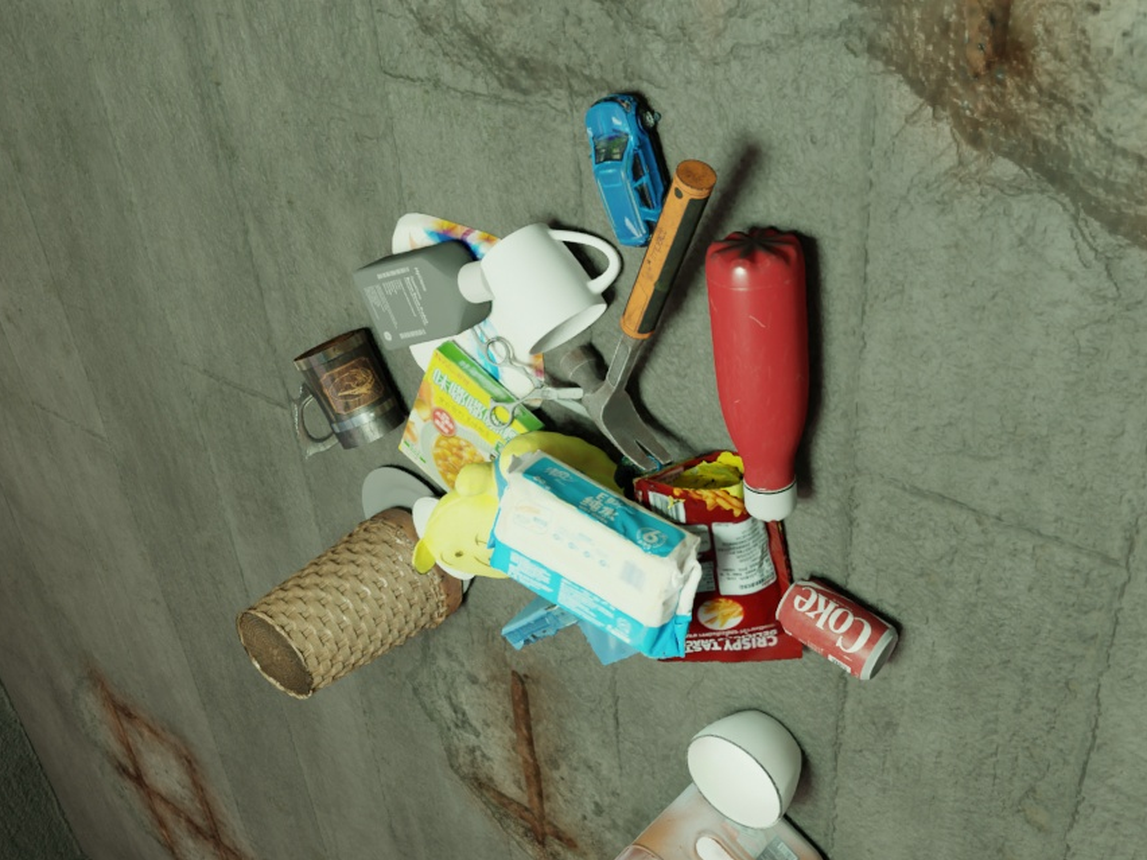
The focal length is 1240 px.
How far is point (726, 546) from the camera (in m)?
1.064
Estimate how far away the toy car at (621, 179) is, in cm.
96.5
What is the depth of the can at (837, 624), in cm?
106.5
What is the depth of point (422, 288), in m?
1.129
